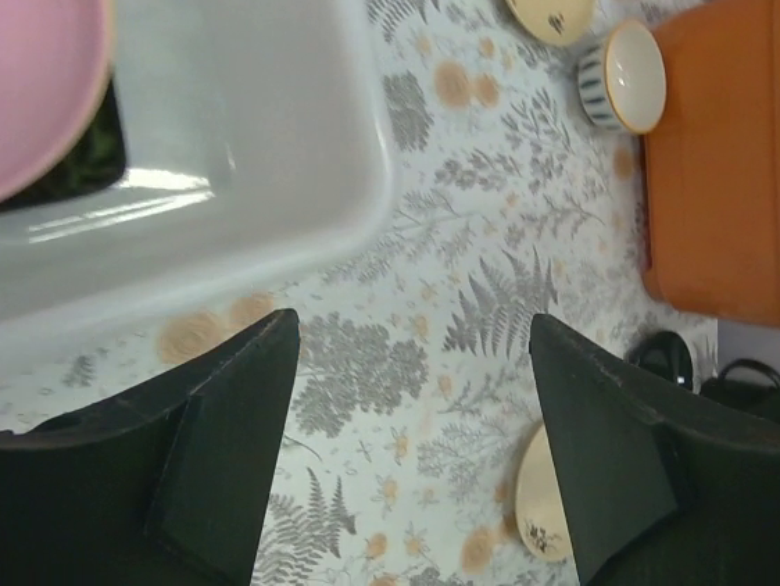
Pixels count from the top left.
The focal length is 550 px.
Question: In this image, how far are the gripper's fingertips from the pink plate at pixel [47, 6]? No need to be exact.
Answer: 22 cm

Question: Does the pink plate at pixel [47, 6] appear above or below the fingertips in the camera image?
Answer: above

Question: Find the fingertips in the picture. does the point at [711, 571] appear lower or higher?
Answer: lower

